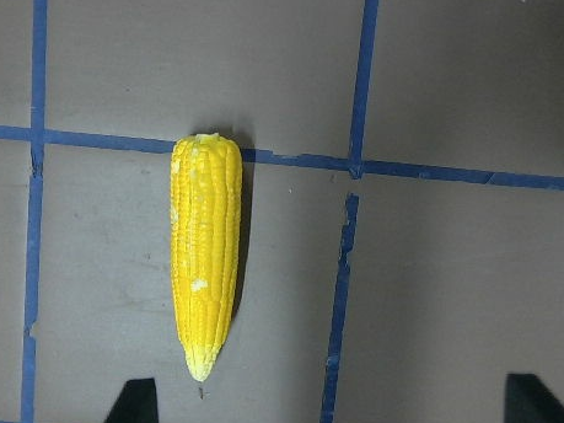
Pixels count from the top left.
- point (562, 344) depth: 18.1 inches
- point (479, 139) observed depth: 16.8 inches
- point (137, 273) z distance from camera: 17.7 inches
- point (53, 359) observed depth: 18.2 inches
